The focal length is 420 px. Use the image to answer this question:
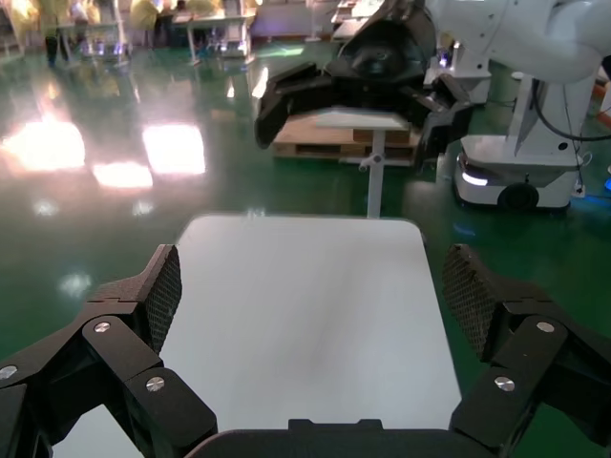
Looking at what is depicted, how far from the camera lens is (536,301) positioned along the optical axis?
12.3cm

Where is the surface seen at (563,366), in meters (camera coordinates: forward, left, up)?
(0.101, -0.061, -0.033)

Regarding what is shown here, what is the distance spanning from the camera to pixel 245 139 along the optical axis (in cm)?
216.6

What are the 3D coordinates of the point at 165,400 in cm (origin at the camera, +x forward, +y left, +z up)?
(8.0, 2.8, -3.4)

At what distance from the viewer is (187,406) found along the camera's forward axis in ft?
0.258

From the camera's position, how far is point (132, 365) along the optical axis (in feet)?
0.292

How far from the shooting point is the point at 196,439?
72mm

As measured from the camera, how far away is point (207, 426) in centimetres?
7.5

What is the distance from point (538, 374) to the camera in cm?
8.9

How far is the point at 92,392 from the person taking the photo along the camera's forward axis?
9.9cm

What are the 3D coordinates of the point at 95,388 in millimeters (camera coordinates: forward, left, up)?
(99, 52, -40)

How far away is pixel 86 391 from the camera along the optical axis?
0.321 ft
